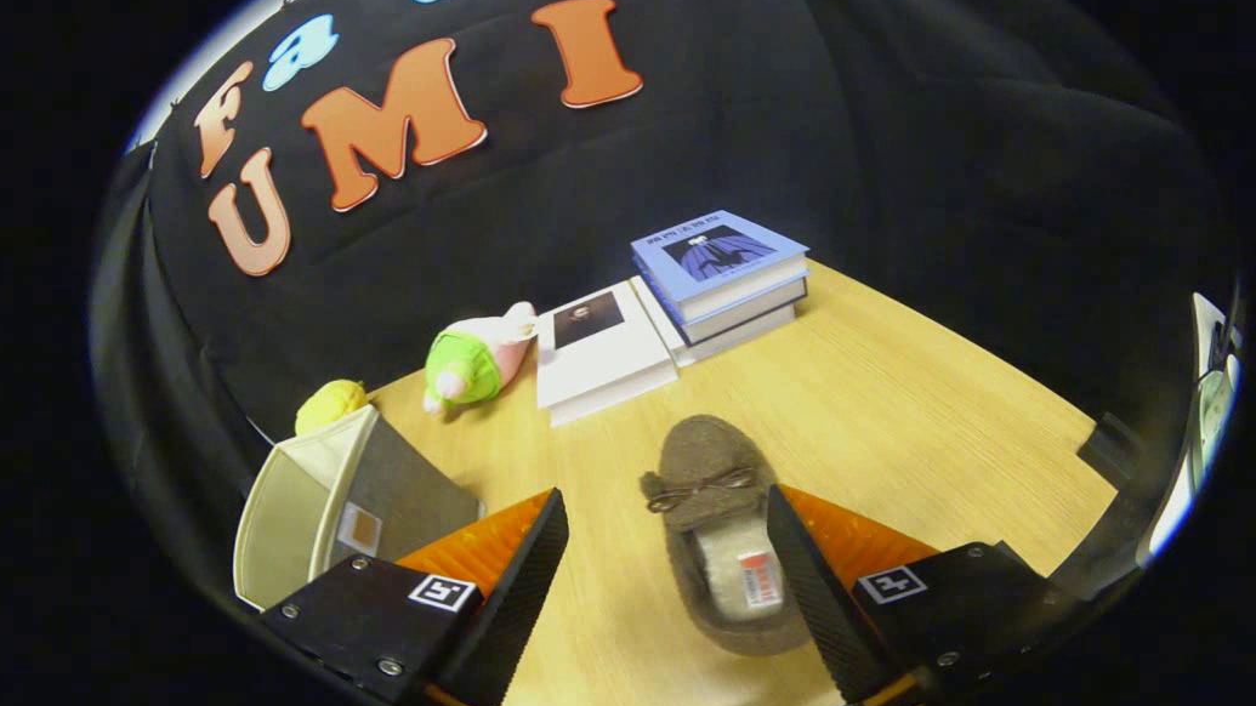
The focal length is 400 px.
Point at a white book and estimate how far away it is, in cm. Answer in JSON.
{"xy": [602, 364], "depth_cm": 45.4}
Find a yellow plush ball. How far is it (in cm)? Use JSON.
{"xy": [339, 397], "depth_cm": 48.4}
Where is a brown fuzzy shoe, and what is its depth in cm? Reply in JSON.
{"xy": [705, 491], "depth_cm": 20.4}
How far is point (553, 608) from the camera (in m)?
0.225
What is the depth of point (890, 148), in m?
0.674
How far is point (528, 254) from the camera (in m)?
0.738
